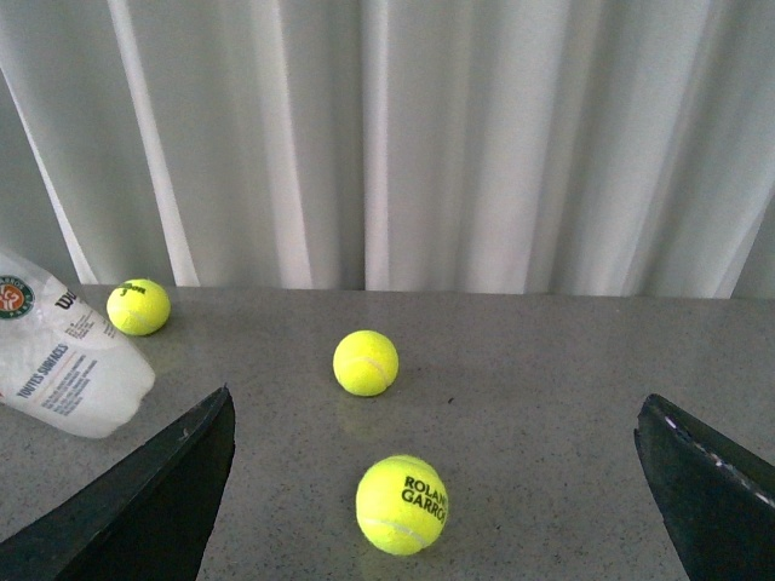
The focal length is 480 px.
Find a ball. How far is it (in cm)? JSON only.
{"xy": [138, 303], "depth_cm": 56.5}
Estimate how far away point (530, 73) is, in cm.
54.9
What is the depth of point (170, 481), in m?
0.075
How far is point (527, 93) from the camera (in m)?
0.562
